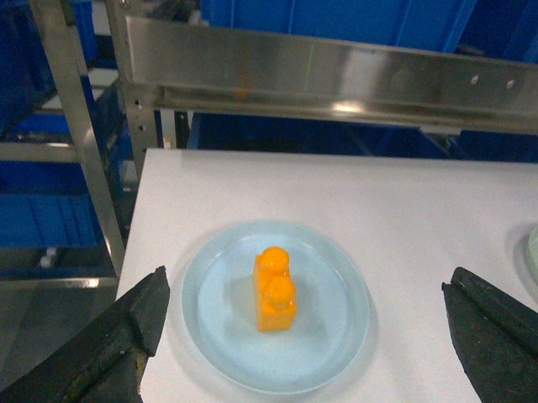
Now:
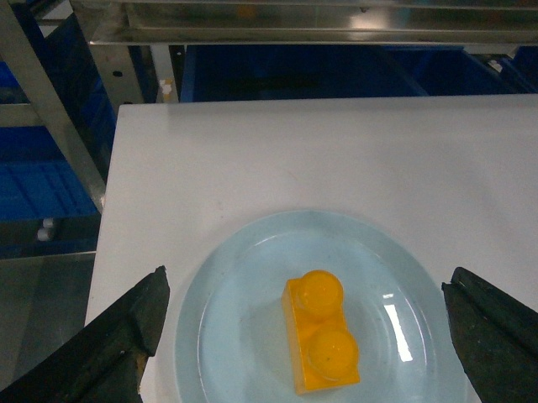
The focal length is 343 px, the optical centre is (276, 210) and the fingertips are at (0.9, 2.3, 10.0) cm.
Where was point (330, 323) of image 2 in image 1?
[279, 276]
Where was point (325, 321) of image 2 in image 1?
[277, 274]
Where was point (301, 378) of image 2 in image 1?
[261, 310]
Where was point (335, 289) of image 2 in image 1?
[284, 256]
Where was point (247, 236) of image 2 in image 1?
[232, 235]
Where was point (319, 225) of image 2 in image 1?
[282, 231]
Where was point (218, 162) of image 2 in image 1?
[215, 190]
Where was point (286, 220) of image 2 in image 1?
[259, 226]
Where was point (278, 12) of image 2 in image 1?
[268, 97]
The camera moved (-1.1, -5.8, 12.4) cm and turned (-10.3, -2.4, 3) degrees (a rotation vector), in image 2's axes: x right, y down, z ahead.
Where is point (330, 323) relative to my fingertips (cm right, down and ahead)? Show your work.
Match in image 1: (279, 276)
Lens distortion: small
With the camera's turn undone = (279, 276) rotated by (10.3, 2.4, -3) degrees = (295, 213)
Disparity in y = 213 - 323 = -110 px
Pixels from centre = 213 - 210 = 3 px
Depth = (focal length · move down - pixels from centre · move ahead) / disparity = (343 · (-5.8) - 3 · 12.4) / (-110) = (-1989.4 - 37.2) / (-110) = -2026.6 / (-110) = 18.4 cm
Right of the camera = (x - centre x) · depth / focal length = (330 - 276) · 18.4 / 343 = 2.9 cm
Down from the camera = (y - centre y) · depth / focal length = (323 - 210) · 18.4 / 343 = 6.1 cm
Offset = (right, down, depth) - fingertips = (2.9, 6.1, 18.4) - (0.9, 2.3, 10.0) = (2.0, 3.8, 8.4) cm
Between the fingers? no
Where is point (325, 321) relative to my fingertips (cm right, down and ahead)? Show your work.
Match in image 1: (277, 274)
Lens distortion: small
With the camera's turn undone = (277, 274) rotated by (10.3, 2.4, -3) degrees = (293, 211)
Disparity in y = 211 - 321 = -110 px
Pixels from centre = 211 - 210 = 1 px
Depth = (focal length · move down - pixels from centre · move ahead) / disparity = (343 · (-5.8) - 1 · 12.4) / (-110) = (-1989.4 - 12.4) / (-110) = -2001.8 / (-110) = 18.2 cm
Right of the camera = (x - centre x) · depth / focal length = (325 - 276) · 18.2 / 343 = 2.6 cm
Down from the camera = (y - centre y) · depth / focal length = (321 - 210) · 18.2 / 343 = 5.9 cm
Offset = (right, down, depth) - fingertips = (2.6, 5.9, 18.2) - (0.9, 2.3, 10.0) = (1.7, 3.6, 8.2) cm
Between the fingers? no
